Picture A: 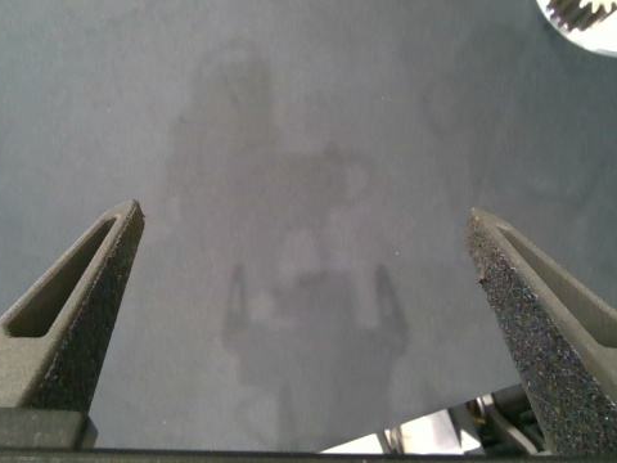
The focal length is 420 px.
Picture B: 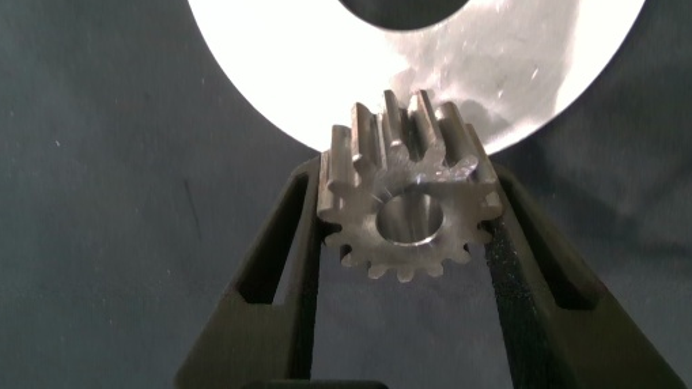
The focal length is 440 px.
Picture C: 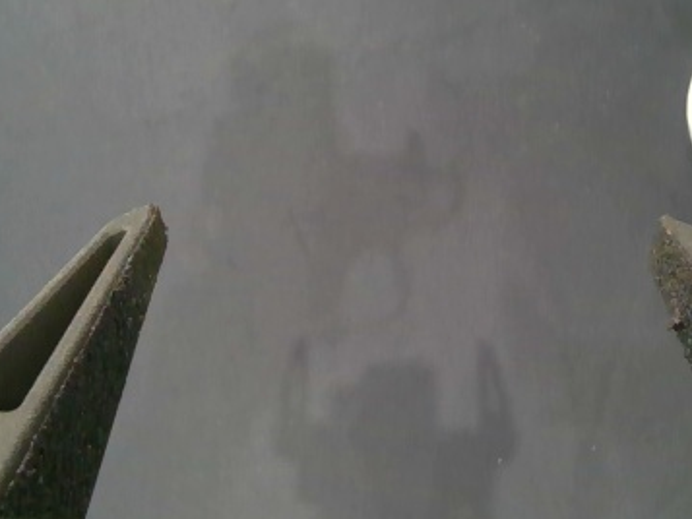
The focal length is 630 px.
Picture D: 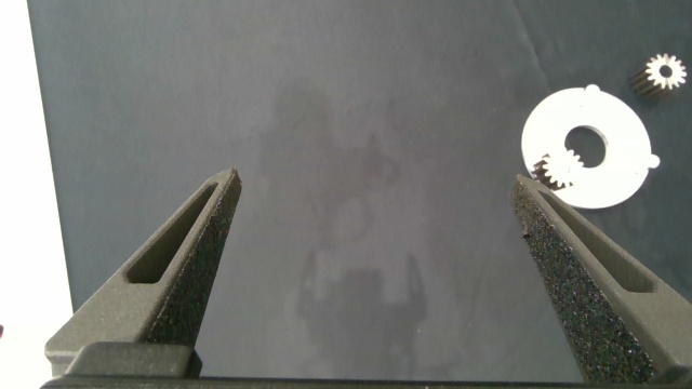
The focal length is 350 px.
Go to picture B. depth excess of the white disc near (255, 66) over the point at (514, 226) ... 53 millimetres.
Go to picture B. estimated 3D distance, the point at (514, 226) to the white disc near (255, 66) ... 98 millimetres.
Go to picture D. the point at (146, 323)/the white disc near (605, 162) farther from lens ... The white disc near (605, 162).
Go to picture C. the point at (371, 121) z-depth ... 386 millimetres.
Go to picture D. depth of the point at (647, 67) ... 396 millimetres.
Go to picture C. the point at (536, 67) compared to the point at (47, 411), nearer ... The point at (47, 411).
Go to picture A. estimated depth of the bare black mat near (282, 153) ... 323 millimetres.
